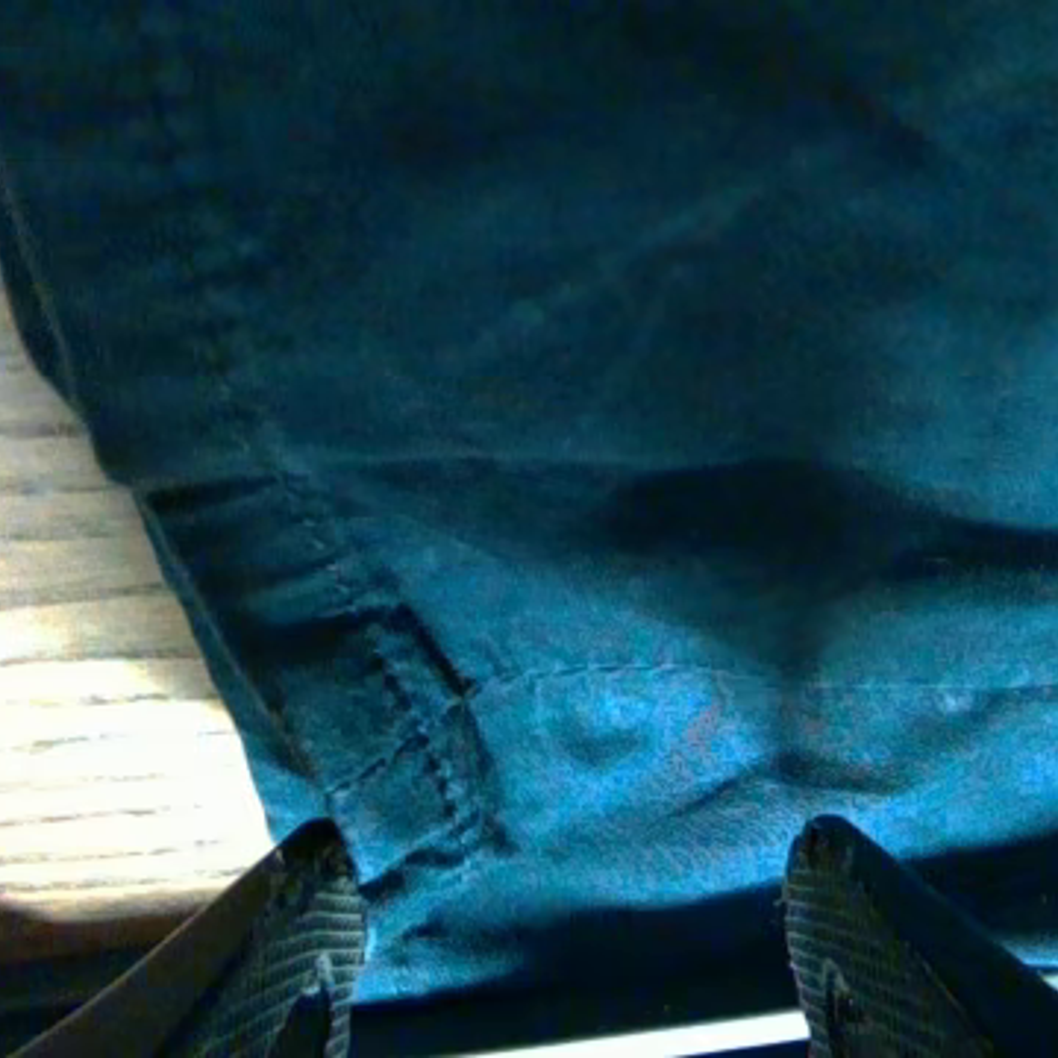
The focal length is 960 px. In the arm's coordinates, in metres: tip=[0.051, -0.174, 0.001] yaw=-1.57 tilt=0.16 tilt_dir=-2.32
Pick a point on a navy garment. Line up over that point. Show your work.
Navy garment: pixel (794, 401)
Going straight down, the gripper lands at: (561, 813)
Error right in the picture ≈ 0.019 m
Error up in the picture ≈ 0.046 m
Picture right, in the arm's axes = (cos(yaw), sin(yaw)) = (cos(-1.57), sin(-1.57)) = (0.001, -1.000)
Picture up, in the arm's axes = (-sin(yaw), cos(yaw)) = (1.000, 0.001)
Move = error right × picture right + error up × picture up = 0.019 × (0.001, -1.000) + 0.046 × (1.000, 0.001) = (0.046, -0.019) m
Target = tip + move = (0.051, -0.174) + (0.046, -0.019) = (0.097, -0.193) m
Distance to move = √(0.046² + (-0.019)²) = 0.050 m
Lined up to begin with (within 0.02 m)? 0.050 ≥ 0.02, so no
